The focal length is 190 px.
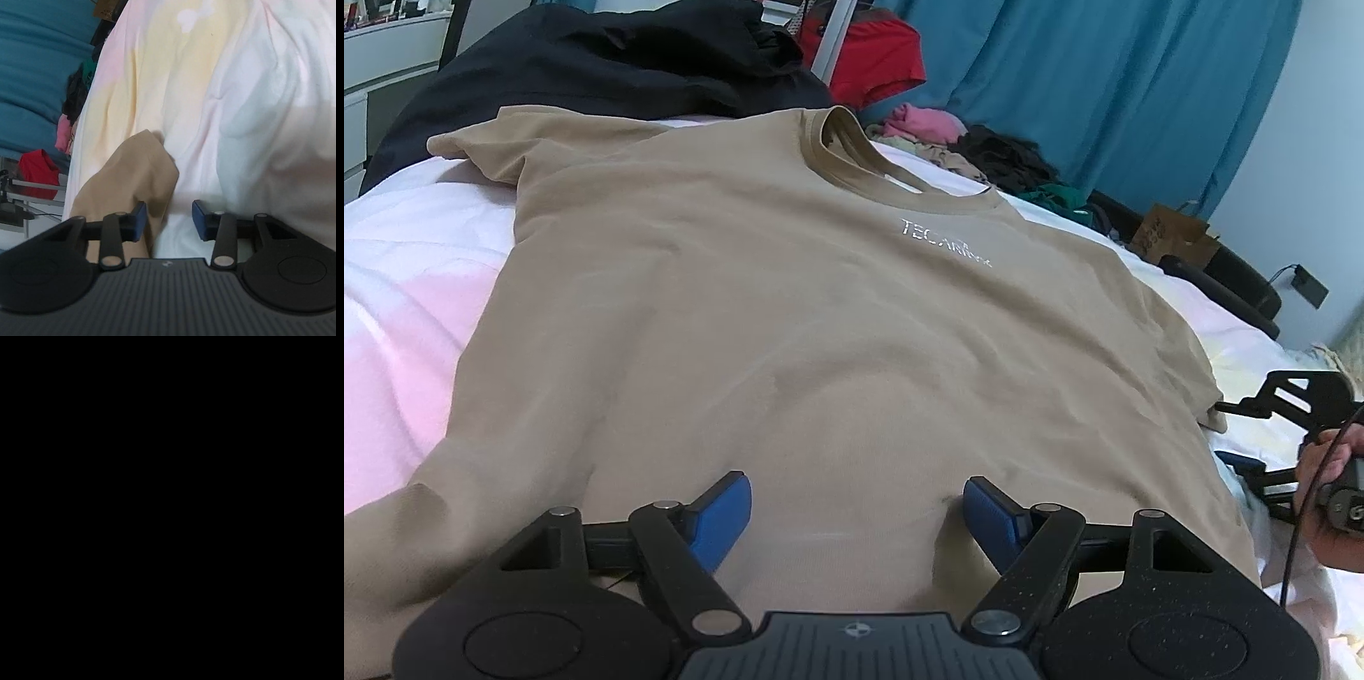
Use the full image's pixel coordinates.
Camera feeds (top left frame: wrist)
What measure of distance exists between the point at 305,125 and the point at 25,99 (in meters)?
1.487

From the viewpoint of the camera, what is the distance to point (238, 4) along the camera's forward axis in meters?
0.135

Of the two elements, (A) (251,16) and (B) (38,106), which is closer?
(A) (251,16)

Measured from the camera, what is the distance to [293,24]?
87 millimetres

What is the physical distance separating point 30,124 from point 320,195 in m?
1.465

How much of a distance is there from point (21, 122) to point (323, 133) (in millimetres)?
1484

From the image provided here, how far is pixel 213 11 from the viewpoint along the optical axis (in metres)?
0.160

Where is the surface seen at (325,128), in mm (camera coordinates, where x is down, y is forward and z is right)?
(-19, 74, 82)

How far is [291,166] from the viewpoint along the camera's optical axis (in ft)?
0.293

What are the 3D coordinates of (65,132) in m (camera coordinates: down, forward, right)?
(-0.230, 1.109, -0.672)

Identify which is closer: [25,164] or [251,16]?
[251,16]

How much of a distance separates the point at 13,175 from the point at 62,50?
0.939m

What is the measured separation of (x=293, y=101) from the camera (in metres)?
0.092

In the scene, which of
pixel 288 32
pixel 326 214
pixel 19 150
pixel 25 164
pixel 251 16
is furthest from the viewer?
pixel 19 150

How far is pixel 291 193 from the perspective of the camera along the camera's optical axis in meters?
0.089

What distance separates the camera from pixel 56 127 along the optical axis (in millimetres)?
1161

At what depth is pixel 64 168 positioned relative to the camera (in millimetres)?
1240
